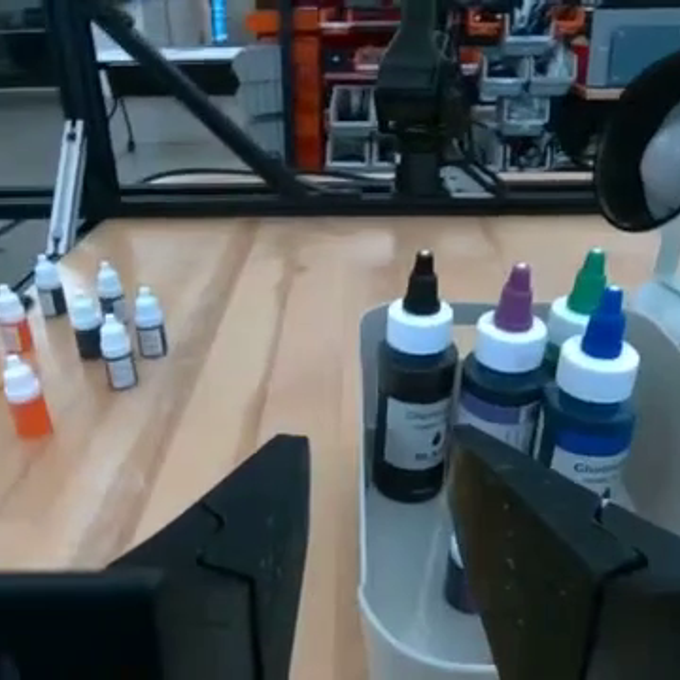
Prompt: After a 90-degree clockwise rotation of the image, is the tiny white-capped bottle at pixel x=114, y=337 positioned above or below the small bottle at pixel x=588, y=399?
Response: Above

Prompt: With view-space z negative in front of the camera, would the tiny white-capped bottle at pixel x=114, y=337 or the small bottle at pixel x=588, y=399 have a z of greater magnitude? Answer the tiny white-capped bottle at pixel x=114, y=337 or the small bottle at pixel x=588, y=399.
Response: The tiny white-capped bottle

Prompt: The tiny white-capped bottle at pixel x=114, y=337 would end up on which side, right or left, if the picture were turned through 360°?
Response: Left

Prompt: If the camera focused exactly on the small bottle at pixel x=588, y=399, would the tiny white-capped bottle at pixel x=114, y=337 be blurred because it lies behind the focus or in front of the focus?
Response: Behind the focus

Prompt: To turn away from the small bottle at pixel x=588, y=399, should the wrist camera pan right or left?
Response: Left

